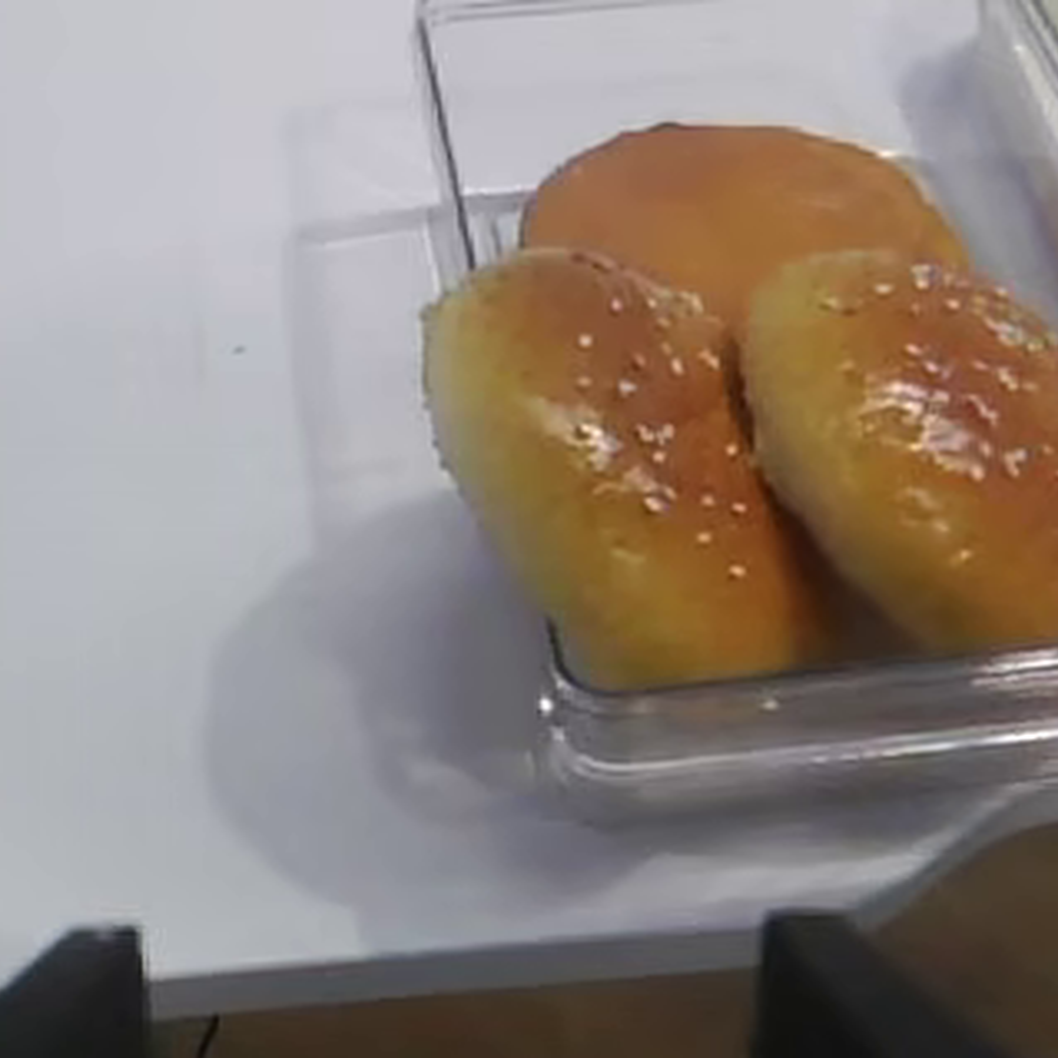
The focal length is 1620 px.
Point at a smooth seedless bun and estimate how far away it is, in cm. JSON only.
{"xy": [734, 207], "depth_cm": 33.0}
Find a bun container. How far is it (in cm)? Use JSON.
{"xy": [930, 711], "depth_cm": 26.0}
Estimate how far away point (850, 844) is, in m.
0.297
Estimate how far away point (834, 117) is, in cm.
41.3
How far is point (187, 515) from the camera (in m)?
0.344
